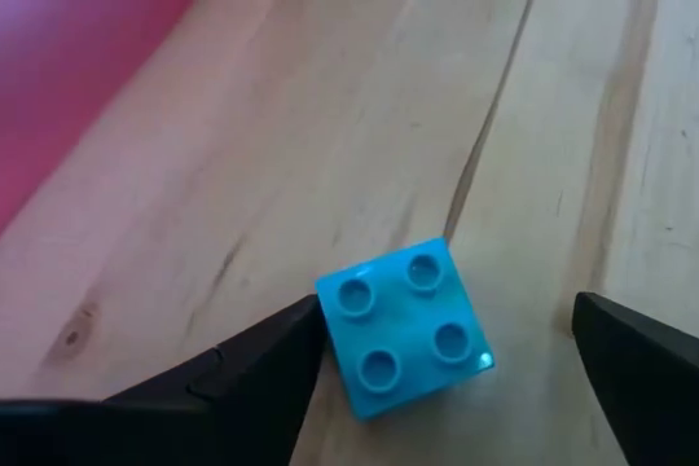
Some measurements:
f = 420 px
From this vantage point, how far off is the small blue block seen at (404, 328)? Tell me briefly. Roughly 8.9 cm.
Must the end effector translate rightward to align with the small blue block seen at (404, 328)? True or false? false
